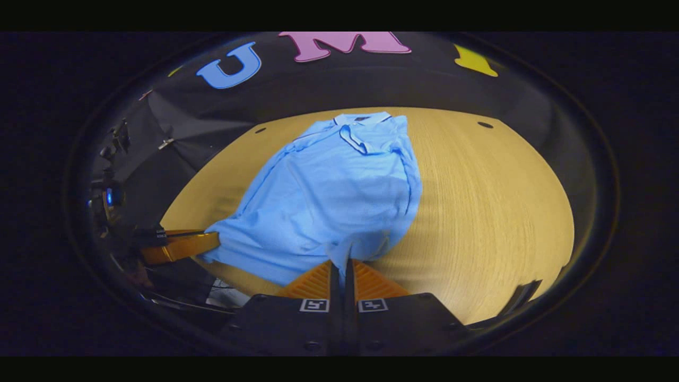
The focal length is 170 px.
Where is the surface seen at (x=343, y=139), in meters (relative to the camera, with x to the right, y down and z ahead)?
(0.007, -0.158, 0.401)

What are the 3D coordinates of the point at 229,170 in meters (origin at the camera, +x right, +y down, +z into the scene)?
(-0.361, -0.091, 0.461)

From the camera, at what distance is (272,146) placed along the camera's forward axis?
1.633ft

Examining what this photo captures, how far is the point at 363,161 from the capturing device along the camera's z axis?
324 millimetres

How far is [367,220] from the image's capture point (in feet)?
0.74

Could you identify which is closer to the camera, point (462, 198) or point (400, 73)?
point (462, 198)

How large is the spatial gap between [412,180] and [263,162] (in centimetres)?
38.5

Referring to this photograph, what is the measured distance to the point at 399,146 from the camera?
0.32 m

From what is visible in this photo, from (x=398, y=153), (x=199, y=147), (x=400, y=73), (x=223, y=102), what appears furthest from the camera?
(x=199, y=147)

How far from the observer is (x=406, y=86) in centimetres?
46.6

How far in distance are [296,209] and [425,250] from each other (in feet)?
0.66

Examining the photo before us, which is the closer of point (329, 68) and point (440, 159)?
point (440, 159)

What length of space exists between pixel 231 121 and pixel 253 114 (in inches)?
5.21

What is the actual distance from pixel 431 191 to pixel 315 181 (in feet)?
0.66

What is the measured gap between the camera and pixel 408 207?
22.7cm

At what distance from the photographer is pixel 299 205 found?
0.27 metres

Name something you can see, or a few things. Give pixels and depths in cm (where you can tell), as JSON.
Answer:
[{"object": "shirt", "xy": [329, 196], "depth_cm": 27.4}, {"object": "table", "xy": [488, 211]}]

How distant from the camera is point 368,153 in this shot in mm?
332
